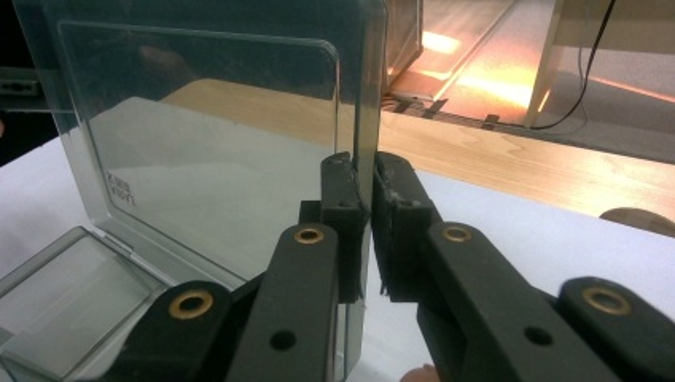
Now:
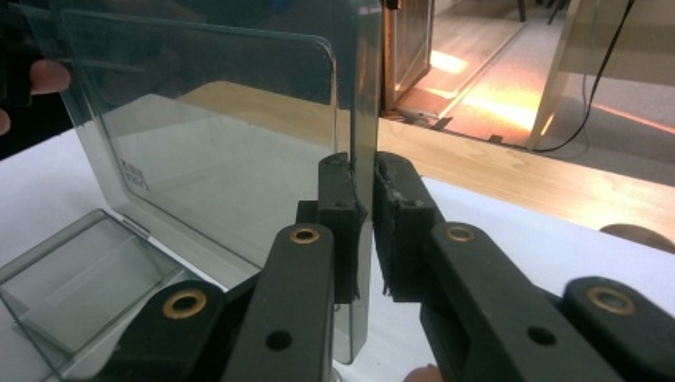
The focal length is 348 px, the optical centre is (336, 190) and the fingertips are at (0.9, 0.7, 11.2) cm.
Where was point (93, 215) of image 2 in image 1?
[73, 233]
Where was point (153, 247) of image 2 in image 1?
[135, 265]
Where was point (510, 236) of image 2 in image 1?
[507, 228]
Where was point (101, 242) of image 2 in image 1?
[82, 262]
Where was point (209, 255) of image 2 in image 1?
[194, 270]
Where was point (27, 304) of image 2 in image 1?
[11, 330]
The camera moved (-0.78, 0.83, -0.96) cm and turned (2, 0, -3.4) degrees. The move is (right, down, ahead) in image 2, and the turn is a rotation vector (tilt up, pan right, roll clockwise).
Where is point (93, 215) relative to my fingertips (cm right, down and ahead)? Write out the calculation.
Same point in image 1: (73, 233)
Lens distortion: small
Corrected for the turn = (73, 233) rotated by (-2, 0, 3.4) degrees = (69, 230)
Disparity in x = 69 - 93 = -24 px
Pixels from centre = 69 - 336 = -267 px
Depth = (focal length · move right - pixels from centre · move ahead) / disparity = (348 · (-0.78) - (-267) · (-0.96)) / (-24) = (-271.44 - 256.32) / (-24) = -527.76 / (-24) = 22.0 cm
Right of the camera ≈ -15.6 cm
Down from the camera ≈ 1.6 cm
From the fingertips = (right, down, depth) - fingertips = (-15.6, 1.6, 22.0) - (0.9, 0.7, 11.2) = (-16.5, 0.9, 10.8) cm
Is that point where the fingertips would close? no
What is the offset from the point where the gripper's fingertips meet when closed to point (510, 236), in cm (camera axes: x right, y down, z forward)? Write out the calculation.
Same point in image 1: (507, 228)
Lens distortion: small, but the point shifts too little to triangulate reliably
Depth by eye ≈ 22.8 cm
Right of the camera = (x - centre x) · depth / focal length = (510 - 336) · 22.8 / 348 = 11.4 cm
Down from the camera = (y - centre y) · depth / focal length = (236 - 190) · 22.8 / 348 = 3.0 cm
From the fingertips = (right, down, depth) - fingertips = (11.4, 3.0, 22.8) - (0.9, 0.7, 11.2) = (10.5, 2.3, 11.6) cm
Is that point where the fingertips would close? no
